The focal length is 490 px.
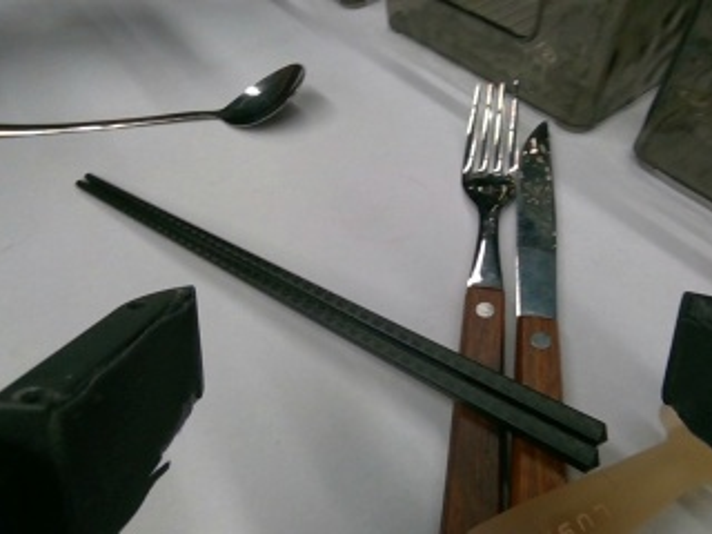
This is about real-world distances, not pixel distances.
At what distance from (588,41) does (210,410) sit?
0.20m

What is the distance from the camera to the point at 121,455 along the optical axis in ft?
0.22

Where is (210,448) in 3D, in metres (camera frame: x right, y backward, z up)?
(-0.044, -0.149, -0.055)

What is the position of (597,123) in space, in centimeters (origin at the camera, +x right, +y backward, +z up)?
(11.0, -21.5, 6.6)

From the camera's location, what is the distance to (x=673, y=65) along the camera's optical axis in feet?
0.55

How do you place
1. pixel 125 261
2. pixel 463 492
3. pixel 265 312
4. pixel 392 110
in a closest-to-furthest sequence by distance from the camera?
1. pixel 463 492
2. pixel 265 312
3. pixel 125 261
4. pixel 392 110

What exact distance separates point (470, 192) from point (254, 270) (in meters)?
0.09

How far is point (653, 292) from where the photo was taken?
0.529ft

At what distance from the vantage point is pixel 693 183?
18.2cm

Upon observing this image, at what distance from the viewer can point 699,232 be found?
6.85 inches

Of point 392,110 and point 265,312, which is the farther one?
point 392,110

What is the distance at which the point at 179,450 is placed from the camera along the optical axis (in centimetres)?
15.0

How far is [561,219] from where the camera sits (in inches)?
7.34

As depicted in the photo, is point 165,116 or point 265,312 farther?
point 165,116

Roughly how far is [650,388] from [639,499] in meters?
0.04

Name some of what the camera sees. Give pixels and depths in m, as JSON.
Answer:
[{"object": "knife", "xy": [537, 234], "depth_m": 0.178}, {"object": "fork", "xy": [490, 223], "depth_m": 0.184}, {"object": "cream plastic utensil", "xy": [590, 501], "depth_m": 0.109}]

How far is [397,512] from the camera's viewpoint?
0.13 meters

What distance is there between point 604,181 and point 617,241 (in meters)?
0.03
